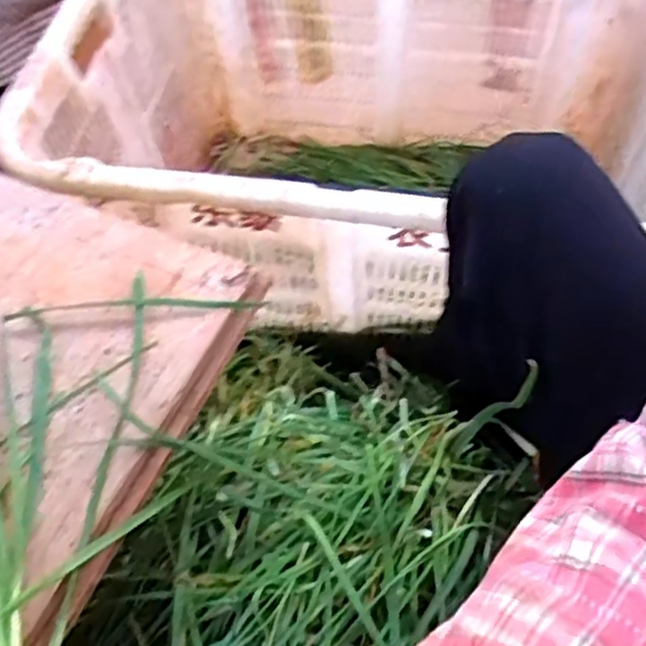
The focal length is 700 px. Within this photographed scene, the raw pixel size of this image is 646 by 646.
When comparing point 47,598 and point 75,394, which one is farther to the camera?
point 75,394

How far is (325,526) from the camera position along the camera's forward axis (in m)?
0.52

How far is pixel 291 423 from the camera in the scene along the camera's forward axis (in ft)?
1.86

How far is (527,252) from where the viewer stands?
48.7 centimetres

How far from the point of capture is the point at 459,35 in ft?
3.01

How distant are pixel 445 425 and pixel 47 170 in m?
0.41

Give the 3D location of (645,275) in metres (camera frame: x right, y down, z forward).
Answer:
(0.221, -0.033, 0.468)

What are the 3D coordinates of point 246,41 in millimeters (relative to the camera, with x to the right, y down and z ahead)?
(-108, -399, 994)

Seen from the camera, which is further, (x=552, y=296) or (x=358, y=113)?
(x=358, y=113)

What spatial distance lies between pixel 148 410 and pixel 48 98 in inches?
16.22

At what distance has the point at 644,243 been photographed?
464 mm

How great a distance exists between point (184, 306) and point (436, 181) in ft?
1.93

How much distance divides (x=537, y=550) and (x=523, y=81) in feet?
2.70

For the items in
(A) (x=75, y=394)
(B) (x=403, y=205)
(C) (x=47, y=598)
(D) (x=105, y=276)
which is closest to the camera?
(C) (x=47, y=598)

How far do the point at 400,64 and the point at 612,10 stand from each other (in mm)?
281

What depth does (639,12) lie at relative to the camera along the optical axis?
0.82 m

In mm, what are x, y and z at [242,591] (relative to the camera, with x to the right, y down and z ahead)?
(-59, 196, 510)

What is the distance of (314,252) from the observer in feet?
2.26

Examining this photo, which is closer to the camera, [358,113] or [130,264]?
[130,264]

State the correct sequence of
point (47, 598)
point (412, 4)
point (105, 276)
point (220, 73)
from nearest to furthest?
point (47, 598)
point (105, 276)
point (412, 4)
point (220, 73)

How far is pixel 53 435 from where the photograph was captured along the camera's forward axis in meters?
0.46

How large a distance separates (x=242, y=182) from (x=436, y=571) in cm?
34.7

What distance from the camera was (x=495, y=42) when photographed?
36.03 inches
